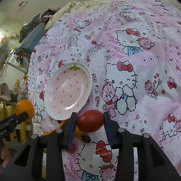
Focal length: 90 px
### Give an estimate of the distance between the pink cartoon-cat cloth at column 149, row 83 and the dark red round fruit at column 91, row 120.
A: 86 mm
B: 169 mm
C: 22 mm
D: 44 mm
B

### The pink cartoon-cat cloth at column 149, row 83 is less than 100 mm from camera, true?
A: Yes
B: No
B

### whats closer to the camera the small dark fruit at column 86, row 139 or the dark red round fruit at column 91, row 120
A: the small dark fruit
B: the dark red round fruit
B

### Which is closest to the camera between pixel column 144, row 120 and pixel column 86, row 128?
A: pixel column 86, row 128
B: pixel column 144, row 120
A

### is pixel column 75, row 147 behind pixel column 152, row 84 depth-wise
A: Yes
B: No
A

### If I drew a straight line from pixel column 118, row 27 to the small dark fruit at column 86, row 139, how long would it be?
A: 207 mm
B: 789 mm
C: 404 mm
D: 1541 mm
C

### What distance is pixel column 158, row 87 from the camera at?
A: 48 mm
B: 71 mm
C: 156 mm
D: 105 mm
C

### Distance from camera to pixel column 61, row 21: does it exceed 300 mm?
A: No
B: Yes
B

